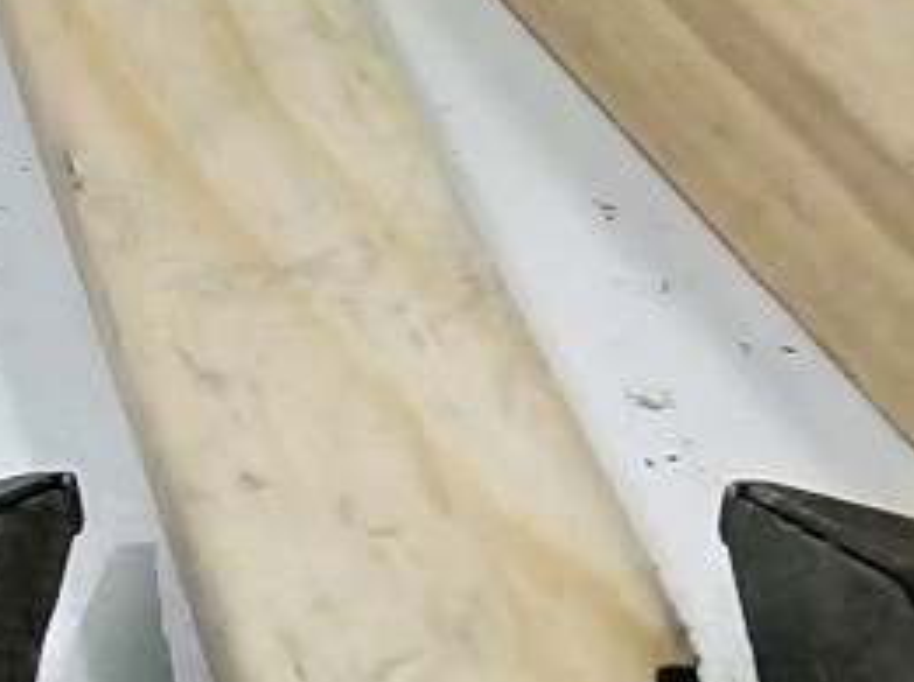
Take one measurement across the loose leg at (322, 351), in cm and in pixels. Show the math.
Actual span ≈ 3.8 cm
Edge pixels: (132, 419), (502, 288)
Span in pixels = √((502 - 132)² + (419 - 288)²) = 393 px
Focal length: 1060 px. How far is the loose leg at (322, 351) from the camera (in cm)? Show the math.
Distance = focal length · actual span / span in pixels = 1060 · 3.8 / 393 = 10.2 cm
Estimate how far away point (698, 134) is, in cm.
13.2
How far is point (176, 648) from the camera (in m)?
0.108
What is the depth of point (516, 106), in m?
0.142
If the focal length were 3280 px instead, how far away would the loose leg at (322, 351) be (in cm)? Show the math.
Distance = focal length · actual span / span in pixels = 3280 · 3.8 / 393 = 31.7 cm
